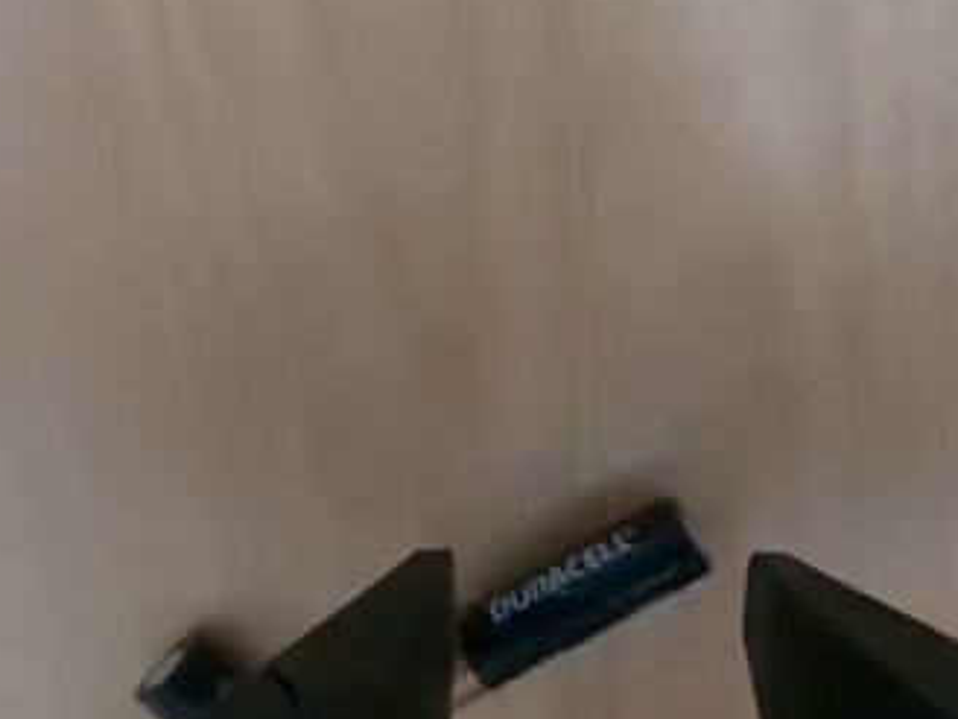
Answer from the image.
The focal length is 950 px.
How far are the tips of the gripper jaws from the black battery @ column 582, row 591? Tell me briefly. Around 4 mm, I'd say.
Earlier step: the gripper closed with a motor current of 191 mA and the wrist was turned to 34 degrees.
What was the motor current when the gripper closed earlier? The motor current was 191 mA.
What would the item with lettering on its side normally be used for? It is normally used to power small electrical devices.
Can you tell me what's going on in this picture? A dark Duracell battery lies on a pale, wood-like surface between two black gripper fingers, with another dark cylindrical object partly hidden at the lower left.
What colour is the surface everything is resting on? The surface is a light brownish beige.
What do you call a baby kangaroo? A joey
